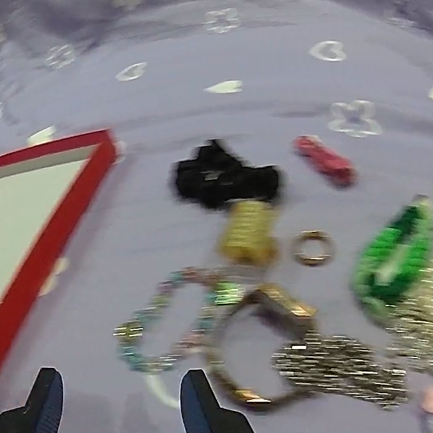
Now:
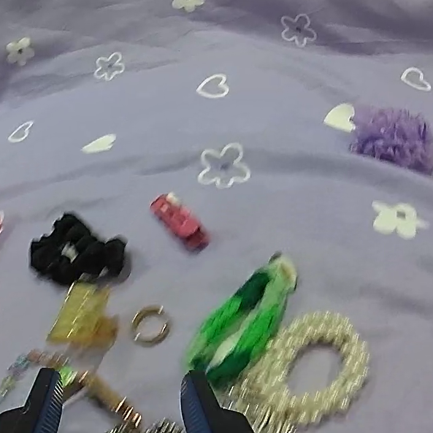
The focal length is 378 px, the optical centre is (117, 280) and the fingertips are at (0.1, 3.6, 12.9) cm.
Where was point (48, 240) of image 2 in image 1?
[194, 164]
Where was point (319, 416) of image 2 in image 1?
out of view
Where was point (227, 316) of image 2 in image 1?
[386, 244]
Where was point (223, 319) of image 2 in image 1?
[382, 247]
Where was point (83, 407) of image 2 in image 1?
[253, 323]
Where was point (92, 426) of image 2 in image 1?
[265, 341]
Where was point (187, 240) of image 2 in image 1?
[335, 177]
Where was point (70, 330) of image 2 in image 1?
[244, 242]
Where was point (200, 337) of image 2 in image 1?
[363, 261]
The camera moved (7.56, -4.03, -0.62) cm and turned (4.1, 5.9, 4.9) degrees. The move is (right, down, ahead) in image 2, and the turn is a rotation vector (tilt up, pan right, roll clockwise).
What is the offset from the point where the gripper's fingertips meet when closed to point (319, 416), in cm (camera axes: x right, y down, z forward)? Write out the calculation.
Same point in image 1: out of view, so can't triangulate
Estimated depth ≈ 14.8 cm
Right of the camera ≈ 9.3 cm
Down from the camera ≈ 6.2 cm
Offset = (right, down, depth) - fingertips = (9.3, 6.2, 14.8) - (0.1, 3.6, 12.9) = (9.2, 2.6, 1.9) cm
Between the fingers? no
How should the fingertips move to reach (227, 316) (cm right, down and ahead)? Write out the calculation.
Same point in image 1: (386, 244)
Lens distortion: too large to triangulate
Estimated depth ≈ 19.9 cm
Right of the camera ≈ 6.0 cm
Down from the camera ≈ 2.0 cm
Offset = (right, down, depth) - fingertips = (6.0, 2.0, 19.9) - (0.1, 3.6, 12.9) = (5.9, -1.6, 7.0) cm
Between the fingers? no
